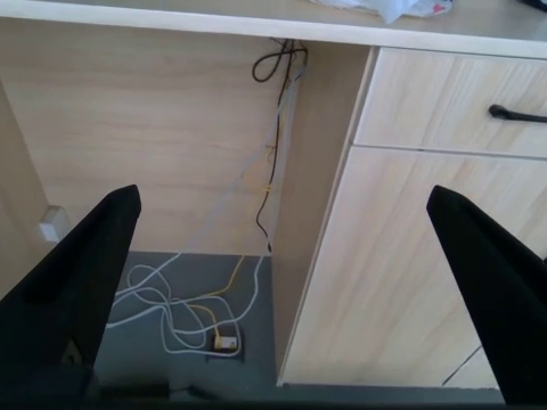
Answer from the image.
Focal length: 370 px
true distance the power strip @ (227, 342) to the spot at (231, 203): 430 millimeters
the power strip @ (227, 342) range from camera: 1136 millimeters
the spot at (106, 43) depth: 867 millimeters
